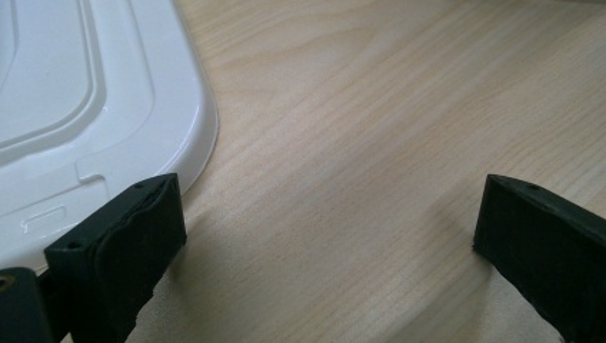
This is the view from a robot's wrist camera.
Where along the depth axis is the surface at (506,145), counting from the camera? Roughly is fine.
That's 11 centimetres.
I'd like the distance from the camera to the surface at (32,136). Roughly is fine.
About 10 centimetres from the camera.
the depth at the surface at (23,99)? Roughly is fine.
Its depth is about 11 centimetres.
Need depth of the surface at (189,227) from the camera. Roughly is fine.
It's 10 centimetres away.
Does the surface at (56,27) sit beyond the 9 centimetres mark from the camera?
yes
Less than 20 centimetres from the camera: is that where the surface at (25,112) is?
yes
